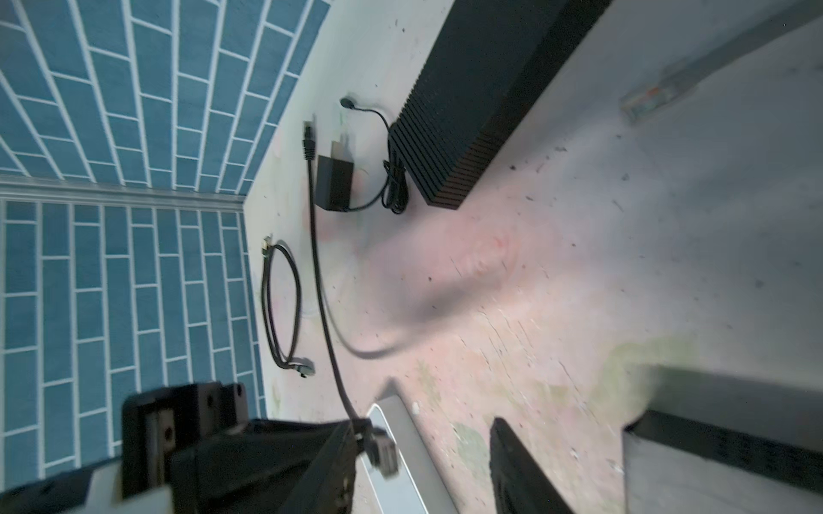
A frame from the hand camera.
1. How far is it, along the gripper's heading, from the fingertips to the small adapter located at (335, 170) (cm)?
24.2 cm
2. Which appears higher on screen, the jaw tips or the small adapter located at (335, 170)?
The small adapter located at (335, 170)
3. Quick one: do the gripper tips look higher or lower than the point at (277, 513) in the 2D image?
Higher
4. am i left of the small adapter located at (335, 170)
Nope
